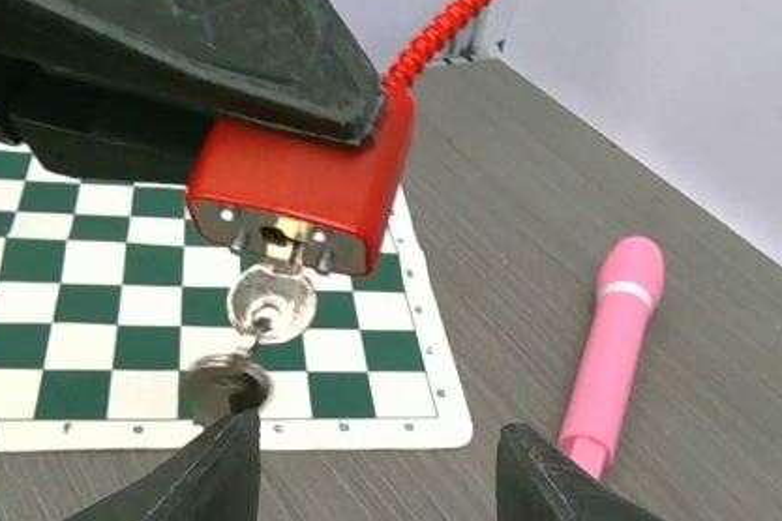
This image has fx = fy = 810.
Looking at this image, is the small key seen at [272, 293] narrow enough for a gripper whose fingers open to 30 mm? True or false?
true

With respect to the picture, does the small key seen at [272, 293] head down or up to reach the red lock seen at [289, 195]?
up

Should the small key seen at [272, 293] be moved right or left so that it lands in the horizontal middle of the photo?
right

